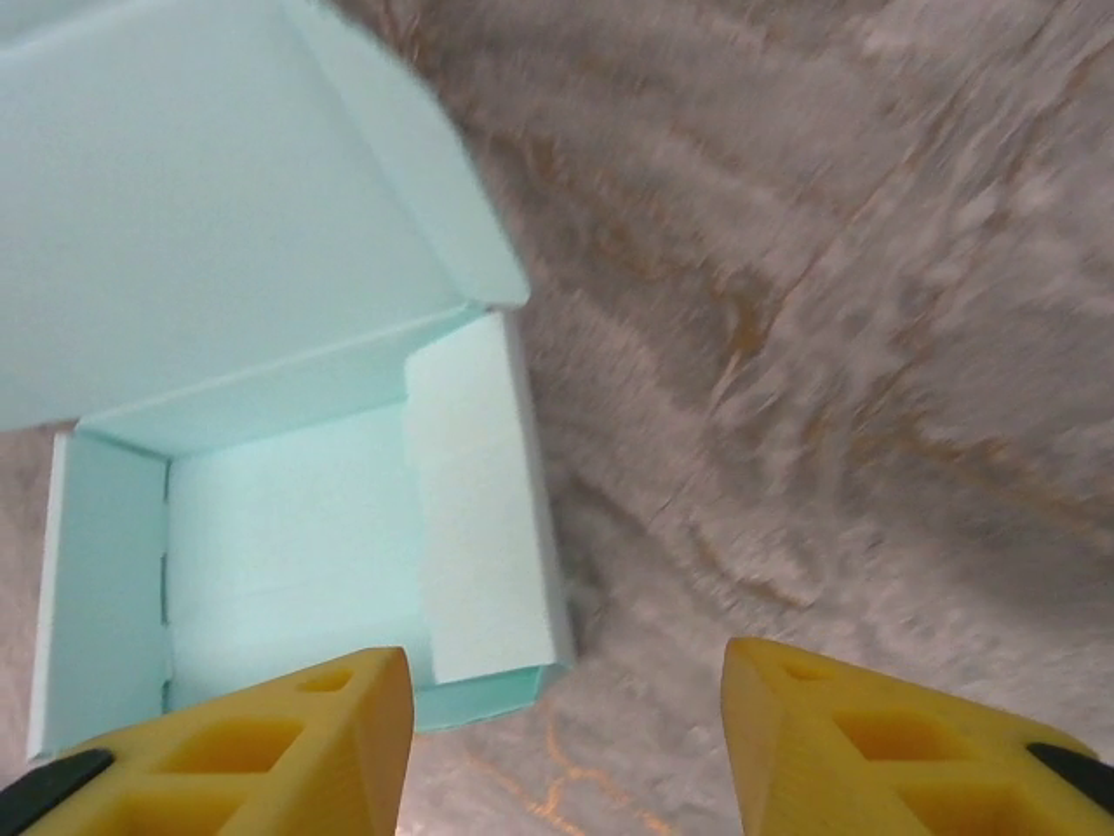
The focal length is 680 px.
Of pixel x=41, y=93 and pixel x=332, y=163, pixel x=41, y=93 is higher.
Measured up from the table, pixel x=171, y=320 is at 0.078 m.
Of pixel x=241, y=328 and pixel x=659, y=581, pixel x=241, y=328 is higher.
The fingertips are 0.117 m off the table.
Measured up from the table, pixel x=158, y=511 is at 0.018 m.
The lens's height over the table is 0.213 m.
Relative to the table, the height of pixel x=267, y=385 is 0.039 m.
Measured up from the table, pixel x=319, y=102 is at 0.118 m.
